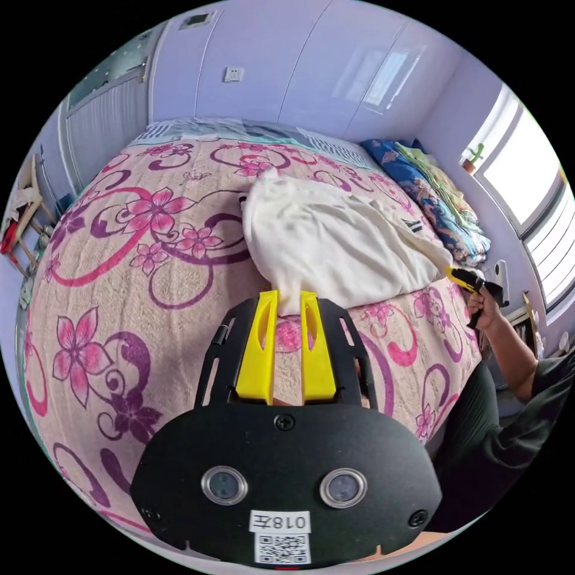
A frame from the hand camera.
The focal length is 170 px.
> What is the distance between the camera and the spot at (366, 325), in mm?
286 mm
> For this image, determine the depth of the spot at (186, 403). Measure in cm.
15.6 cm
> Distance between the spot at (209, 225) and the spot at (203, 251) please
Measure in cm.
6.7 cm
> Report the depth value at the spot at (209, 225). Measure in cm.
29.5 cm
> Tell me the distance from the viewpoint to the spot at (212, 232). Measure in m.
0.291 m
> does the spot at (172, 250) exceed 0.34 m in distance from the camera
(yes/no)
no
